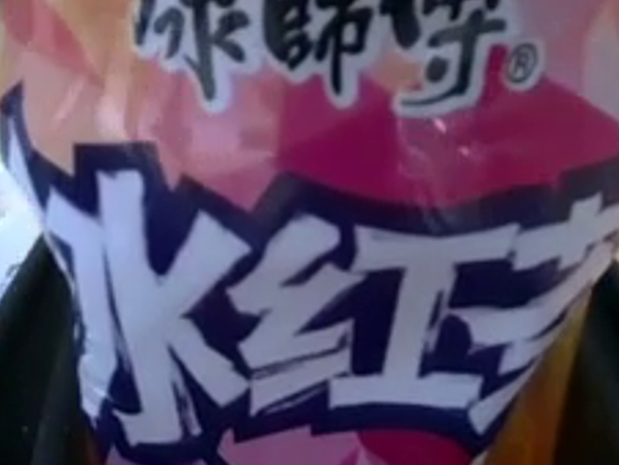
Prompt: Quick one: depth of the bottle at column 315, row 240? In mm, please.
Response: 65 millimeters

Prompt: How much distance separates the camera from the point at column 364, row 449? In mm, please.
Response: 75 millimeters

Prompt: How far away from the viewer does the point at column 111, row 136 sit? In mm, please.
Response: 64 millimeters

Prompt: What's the camera's distance to the point at column 130, row 34? In mm, please.
Response: 60 millimeters

Prompt: Where along the depth axis is the point at column 466, row 136, counting from the camera? In mm, please.
Response: 63 millimeters

